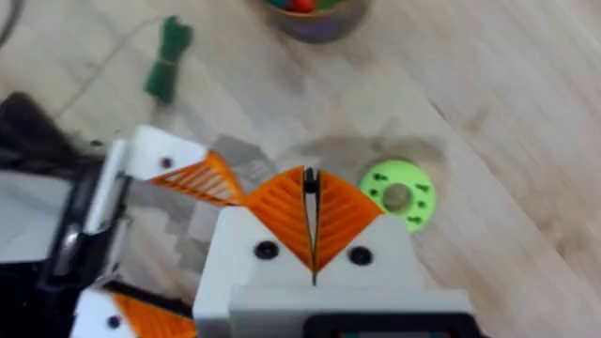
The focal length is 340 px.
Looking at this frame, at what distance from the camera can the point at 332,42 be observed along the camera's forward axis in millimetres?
419

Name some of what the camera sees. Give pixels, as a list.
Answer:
- thin dark screw (310, 180)

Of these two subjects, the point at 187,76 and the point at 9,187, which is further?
the point at 187,76

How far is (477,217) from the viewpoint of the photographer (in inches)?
16.79

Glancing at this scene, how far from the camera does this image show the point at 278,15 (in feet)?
1.113

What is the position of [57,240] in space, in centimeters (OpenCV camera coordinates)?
(-17.1, 5.3, 23.8)

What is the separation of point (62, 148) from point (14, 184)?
0.245 meters

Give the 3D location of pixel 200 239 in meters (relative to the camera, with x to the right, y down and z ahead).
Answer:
(-0.134, 0.097, 0.442)

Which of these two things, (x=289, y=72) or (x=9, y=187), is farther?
(x=289, y=72)

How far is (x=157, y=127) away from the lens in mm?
433

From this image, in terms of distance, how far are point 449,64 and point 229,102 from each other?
27.3 centimetres

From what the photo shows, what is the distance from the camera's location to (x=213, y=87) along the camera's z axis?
1.402 feet

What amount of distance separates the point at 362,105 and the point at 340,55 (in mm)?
66

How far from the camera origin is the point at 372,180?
0.409 m

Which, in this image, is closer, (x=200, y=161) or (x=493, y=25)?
(x=200, y=161)

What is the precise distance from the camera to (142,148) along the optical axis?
252 mm

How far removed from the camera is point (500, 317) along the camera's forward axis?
0.433 m

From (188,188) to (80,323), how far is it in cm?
12.7
